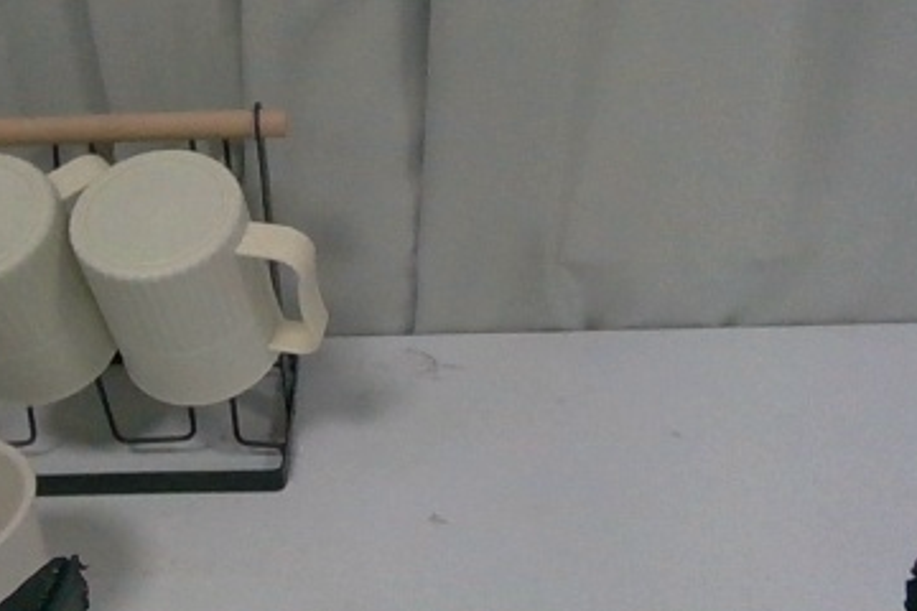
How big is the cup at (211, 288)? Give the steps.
Physical span ≈ 11.4 cm
Edge pixels: (150, 154), (254, 381)
Span in pixels = √((254 − 150)² + (381 − 154)²) = 250 px
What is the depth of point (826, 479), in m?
0.510
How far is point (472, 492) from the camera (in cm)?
50.8
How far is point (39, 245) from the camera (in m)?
0.414
